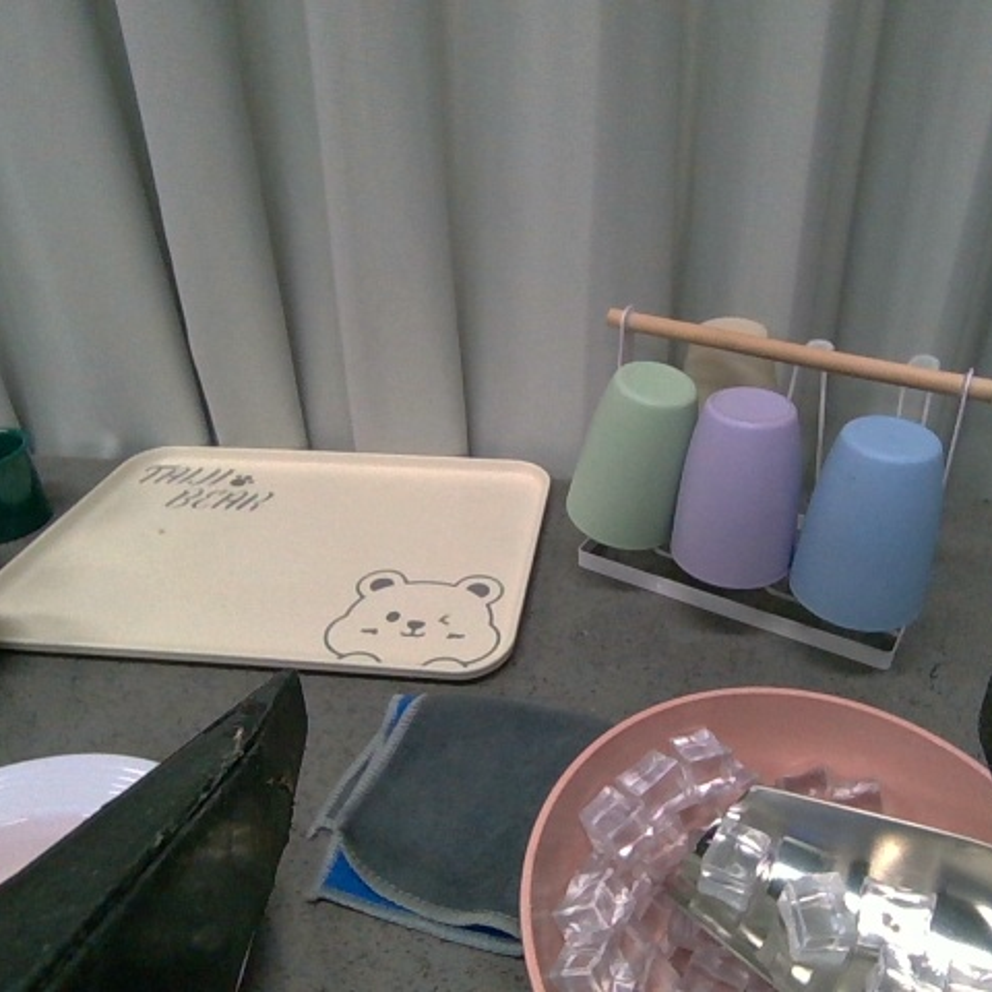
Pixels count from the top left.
Estimate how much forward motion is left before the fingertips draw even with the scoop seen at (786, 848). In cm, please. No need to be exact. Number only.
Answer: 13
Relative to the gripper's current aim, how far over and up or down is the scoop seen at (786, 848)? In cm, please. No need to be exact.
Answer: right: 8 / down: 20
